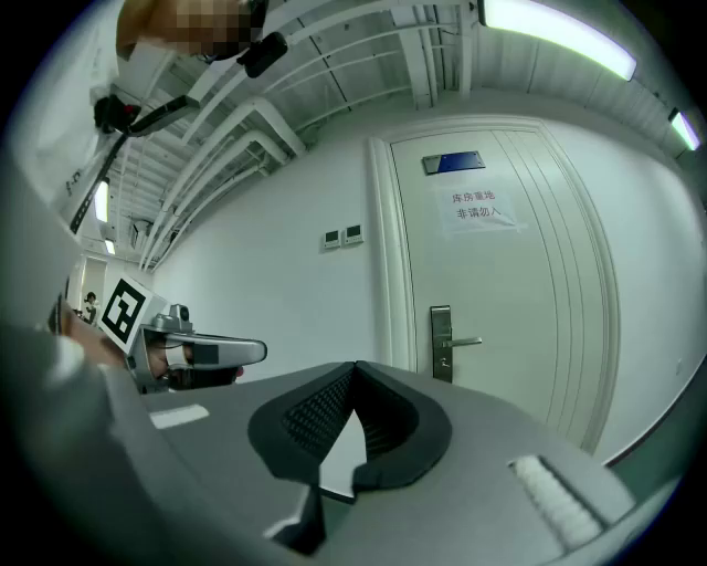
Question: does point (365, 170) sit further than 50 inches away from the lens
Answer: nope

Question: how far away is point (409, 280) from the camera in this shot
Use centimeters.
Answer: Around 62.4 centimeters.

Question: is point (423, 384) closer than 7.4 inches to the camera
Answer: yep

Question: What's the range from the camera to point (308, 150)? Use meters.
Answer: It's roughly 0.964 meters from the lens.

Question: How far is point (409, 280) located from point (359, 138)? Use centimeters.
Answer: Around 88.2 centimeters.

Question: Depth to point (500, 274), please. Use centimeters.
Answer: Estimated at 49.5 centimeters.

